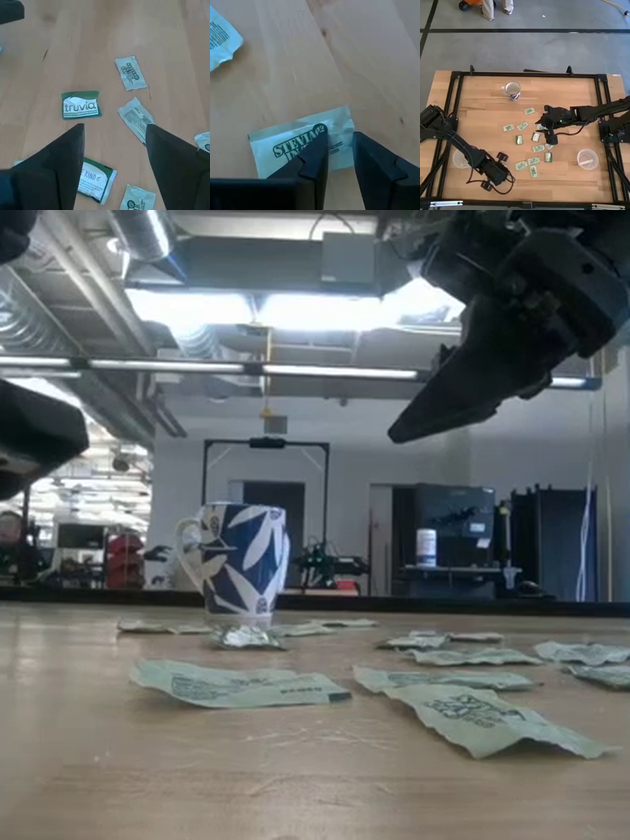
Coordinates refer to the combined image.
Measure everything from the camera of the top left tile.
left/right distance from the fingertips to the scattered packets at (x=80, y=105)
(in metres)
0.033 metres to the left.

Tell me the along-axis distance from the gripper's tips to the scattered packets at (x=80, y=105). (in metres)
0.144 metres more.

